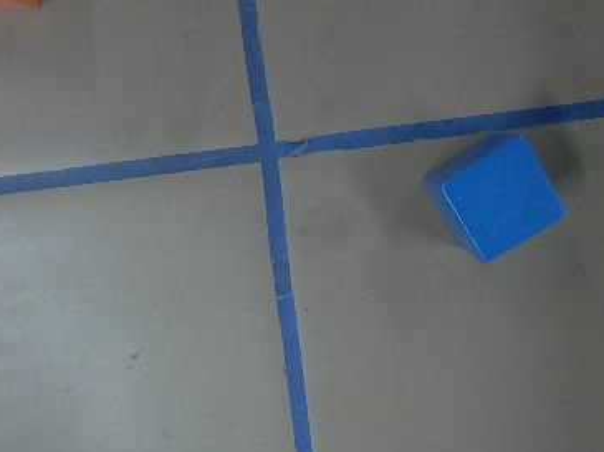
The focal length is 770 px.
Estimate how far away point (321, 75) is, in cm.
42.7
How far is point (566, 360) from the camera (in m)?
0.463
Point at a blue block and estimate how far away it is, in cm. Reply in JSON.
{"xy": [497, 197], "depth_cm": 39.2}
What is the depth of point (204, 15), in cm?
42.0
